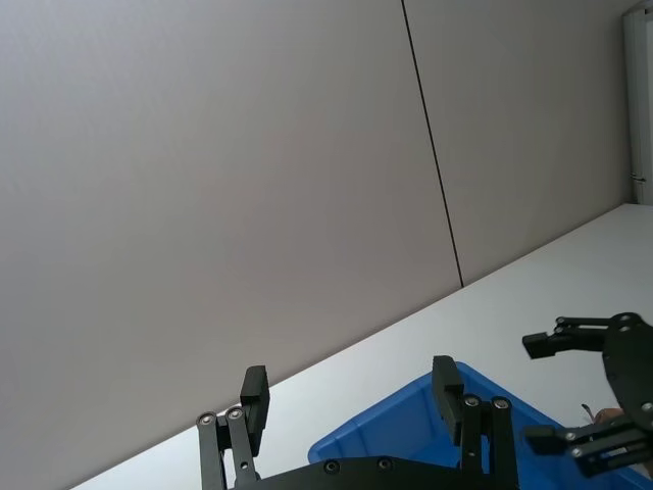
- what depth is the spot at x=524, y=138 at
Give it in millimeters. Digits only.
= 695
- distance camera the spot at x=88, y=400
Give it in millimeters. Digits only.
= 496
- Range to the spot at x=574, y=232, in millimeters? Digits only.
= 767
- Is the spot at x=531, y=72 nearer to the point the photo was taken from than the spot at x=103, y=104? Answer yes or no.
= no
